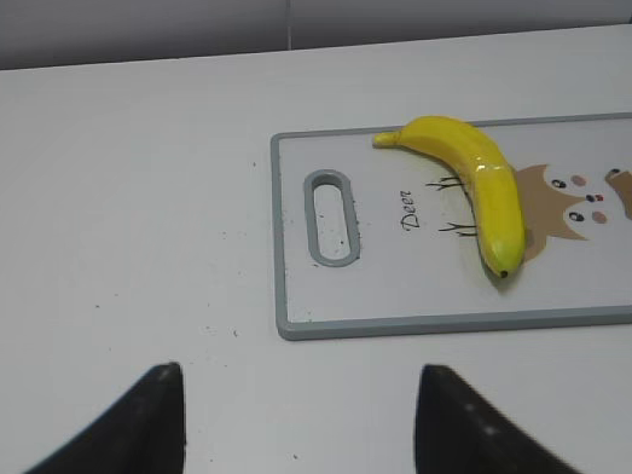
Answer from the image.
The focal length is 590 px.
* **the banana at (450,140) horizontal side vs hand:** Right
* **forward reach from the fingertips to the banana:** 39.3 cm
